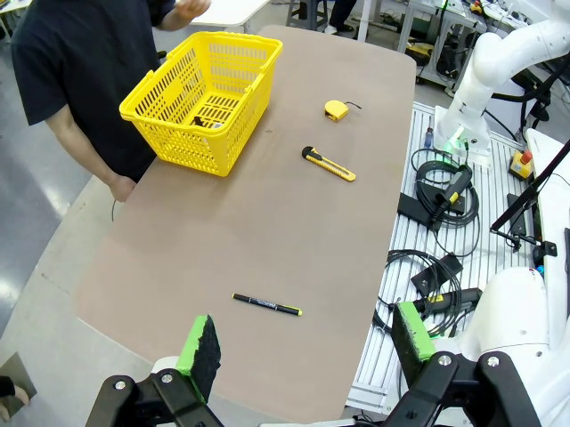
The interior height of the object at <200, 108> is 18 centimetres.
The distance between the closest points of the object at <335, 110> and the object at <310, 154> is 12 centimetres.
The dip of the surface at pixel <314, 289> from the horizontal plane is 0 deg.
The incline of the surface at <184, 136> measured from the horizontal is 77 deg.
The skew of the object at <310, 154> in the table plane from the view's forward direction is 53 deg.
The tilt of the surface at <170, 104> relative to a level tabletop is 85 deg.
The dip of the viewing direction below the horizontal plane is 60 deg.
